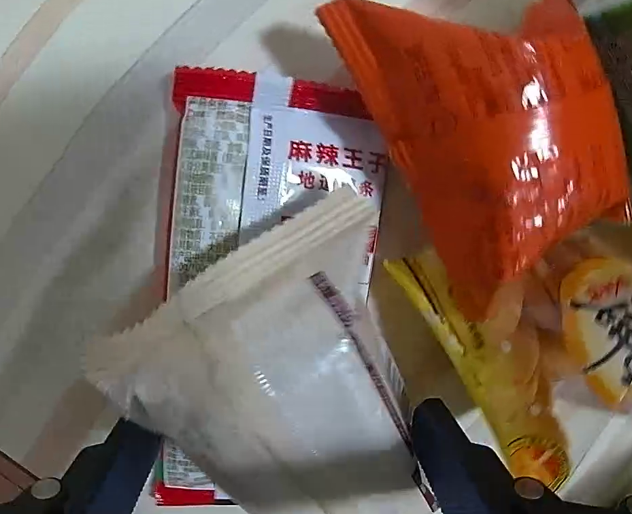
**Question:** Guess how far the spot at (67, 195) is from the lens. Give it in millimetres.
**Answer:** That's 93 millimetres.

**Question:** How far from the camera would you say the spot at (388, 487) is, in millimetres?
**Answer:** Roughly 89 millimetres.

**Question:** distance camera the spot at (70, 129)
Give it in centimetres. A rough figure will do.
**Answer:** 9 centimetres.

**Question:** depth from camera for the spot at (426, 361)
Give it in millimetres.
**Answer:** Close to 121 millimetres.

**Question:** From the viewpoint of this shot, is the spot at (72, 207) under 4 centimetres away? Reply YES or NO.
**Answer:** NO

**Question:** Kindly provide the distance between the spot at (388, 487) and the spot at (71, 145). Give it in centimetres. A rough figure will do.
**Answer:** That's roughly 12 centimetres.

